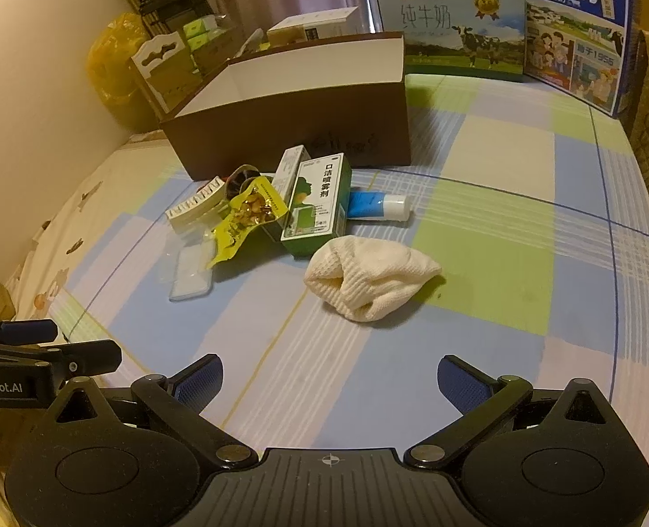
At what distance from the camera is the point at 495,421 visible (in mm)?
63

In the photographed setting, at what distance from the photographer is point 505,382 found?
0.267 feet

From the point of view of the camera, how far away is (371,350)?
0.874 ft

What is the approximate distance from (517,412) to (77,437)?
10.5 cm

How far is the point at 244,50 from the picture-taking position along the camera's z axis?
112.4 cm

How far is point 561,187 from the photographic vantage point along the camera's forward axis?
0.33m

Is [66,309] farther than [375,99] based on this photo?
Yes

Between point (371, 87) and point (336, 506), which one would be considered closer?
point (336, 506)

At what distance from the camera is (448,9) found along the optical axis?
43.8 centimetres

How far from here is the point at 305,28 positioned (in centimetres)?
56.5

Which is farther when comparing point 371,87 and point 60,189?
point 60,189

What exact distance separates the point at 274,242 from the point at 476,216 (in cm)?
22.4

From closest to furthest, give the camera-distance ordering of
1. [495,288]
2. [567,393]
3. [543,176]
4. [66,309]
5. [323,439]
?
[567,393] < [323,439] < [495,288] < [543,176] < [66,309]

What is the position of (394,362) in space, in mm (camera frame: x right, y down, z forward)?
(56, 80, 255)

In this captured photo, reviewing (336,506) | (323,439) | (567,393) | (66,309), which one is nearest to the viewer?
(336,506)

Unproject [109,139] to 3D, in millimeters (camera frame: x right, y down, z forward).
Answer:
(-1187, -697, 1460)

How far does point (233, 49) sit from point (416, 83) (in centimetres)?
110.0

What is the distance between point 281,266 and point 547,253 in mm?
278

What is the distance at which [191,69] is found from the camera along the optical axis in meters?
1.09

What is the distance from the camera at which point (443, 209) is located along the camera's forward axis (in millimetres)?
348

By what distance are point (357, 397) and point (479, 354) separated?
0.10 m

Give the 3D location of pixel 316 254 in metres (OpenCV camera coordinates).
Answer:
(-0.006, -0.007, 0.278)

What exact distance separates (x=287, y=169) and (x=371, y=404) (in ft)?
0.90
